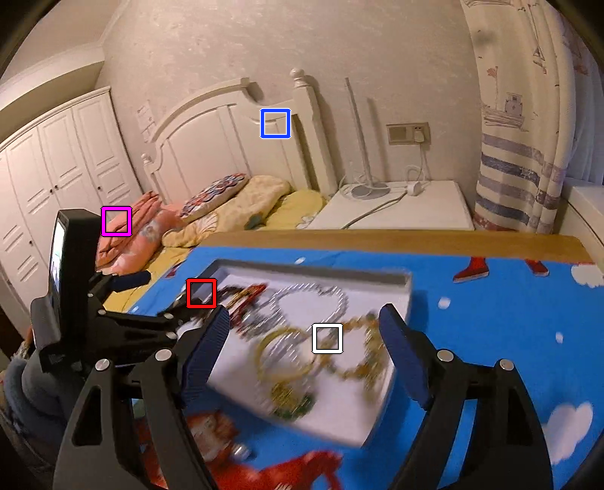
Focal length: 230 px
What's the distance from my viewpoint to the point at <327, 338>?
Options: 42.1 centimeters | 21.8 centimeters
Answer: 21.8 centimeters
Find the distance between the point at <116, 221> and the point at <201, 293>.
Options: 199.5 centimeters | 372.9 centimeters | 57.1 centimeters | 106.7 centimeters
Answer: 106.7 centimeters
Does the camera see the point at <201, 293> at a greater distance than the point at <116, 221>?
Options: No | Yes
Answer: No
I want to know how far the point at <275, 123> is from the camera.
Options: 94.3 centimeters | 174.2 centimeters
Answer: 94.3 centimeters
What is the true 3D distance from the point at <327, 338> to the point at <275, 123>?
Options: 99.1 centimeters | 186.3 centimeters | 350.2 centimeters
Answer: 99.1 centimeters
